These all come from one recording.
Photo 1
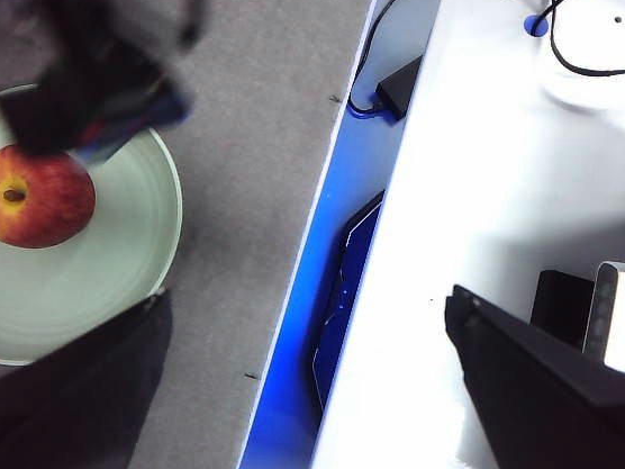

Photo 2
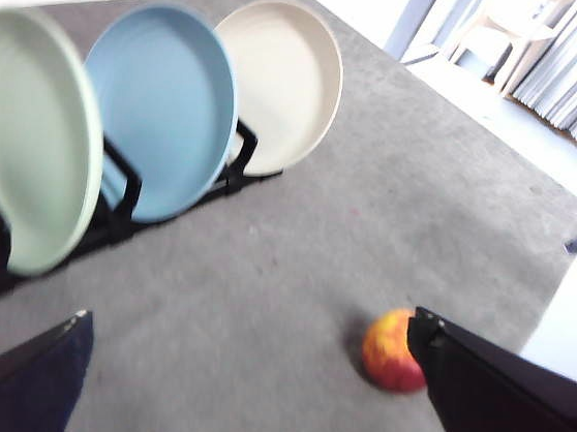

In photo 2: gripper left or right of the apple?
left
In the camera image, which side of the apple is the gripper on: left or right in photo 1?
right
